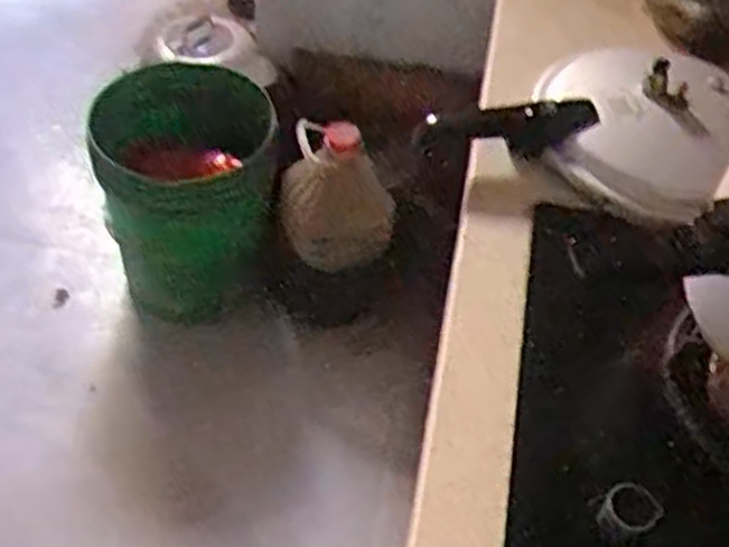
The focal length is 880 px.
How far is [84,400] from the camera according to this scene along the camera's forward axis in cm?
159.8

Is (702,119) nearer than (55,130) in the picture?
Yes

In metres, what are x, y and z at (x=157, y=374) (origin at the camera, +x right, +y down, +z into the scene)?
(-0.376, 0.184, 1.606)

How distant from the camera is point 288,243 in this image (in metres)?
1.618

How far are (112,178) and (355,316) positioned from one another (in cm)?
51.3

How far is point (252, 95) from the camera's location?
5.393ft

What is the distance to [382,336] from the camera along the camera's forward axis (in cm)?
167.0

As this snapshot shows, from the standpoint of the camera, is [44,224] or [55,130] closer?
[44,224]

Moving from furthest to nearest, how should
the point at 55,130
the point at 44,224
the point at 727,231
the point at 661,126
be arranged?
the point at 55,130 > the point at 44,224 > the point at 661,126 > the point at 727,231

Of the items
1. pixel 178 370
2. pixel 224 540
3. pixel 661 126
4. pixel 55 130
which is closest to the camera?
pixel 661 126

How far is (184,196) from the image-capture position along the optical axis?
1.526 metres

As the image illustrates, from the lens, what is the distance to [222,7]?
234.5 cm

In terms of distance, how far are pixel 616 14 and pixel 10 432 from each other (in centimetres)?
120.4

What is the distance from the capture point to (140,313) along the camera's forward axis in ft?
5.395

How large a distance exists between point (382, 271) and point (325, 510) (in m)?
0.447

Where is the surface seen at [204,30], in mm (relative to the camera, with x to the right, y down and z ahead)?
(-342, -517, 1889)

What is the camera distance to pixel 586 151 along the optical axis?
91.4cm

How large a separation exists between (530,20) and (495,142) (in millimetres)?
286

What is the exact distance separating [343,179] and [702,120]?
71.6 cm

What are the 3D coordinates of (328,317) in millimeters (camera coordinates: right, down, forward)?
(-69, 85, 1701)

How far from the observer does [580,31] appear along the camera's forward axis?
1134 millimetres

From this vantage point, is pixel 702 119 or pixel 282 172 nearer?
pixel 702 119

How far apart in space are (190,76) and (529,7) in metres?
0.670
